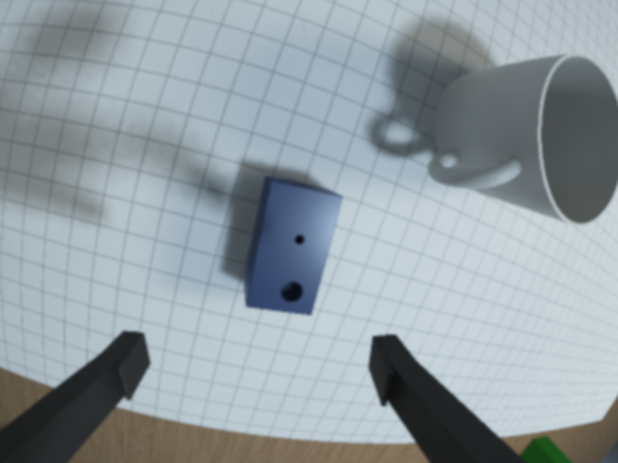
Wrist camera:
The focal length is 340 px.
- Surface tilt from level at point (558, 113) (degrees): 89
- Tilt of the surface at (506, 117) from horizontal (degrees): 90
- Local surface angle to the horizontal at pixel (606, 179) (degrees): 90
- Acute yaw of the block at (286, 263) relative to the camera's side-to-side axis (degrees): 76
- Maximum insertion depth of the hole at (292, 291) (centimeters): 1.2
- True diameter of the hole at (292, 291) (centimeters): 1.3
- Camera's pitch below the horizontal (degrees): 71
